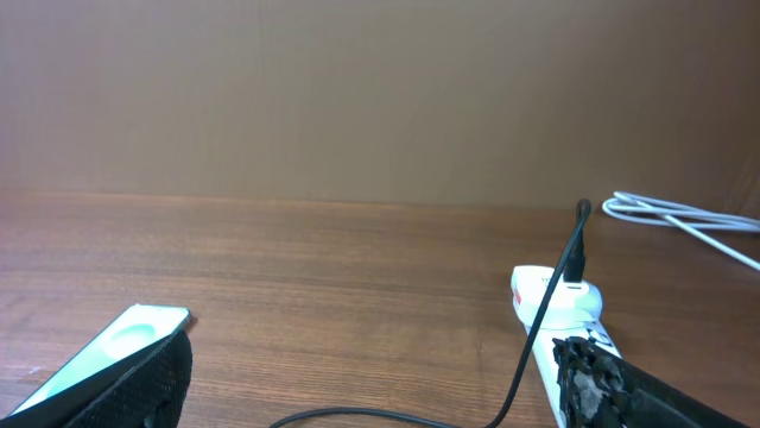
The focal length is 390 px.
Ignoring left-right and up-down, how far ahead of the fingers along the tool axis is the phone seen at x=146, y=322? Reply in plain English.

0.218 m in the pointing direction.

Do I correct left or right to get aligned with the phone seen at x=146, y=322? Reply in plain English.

Left, that's it.

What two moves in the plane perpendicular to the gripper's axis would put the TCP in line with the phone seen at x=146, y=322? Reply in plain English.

Move the gripper 0.222 m to the left and 0.178 m down.

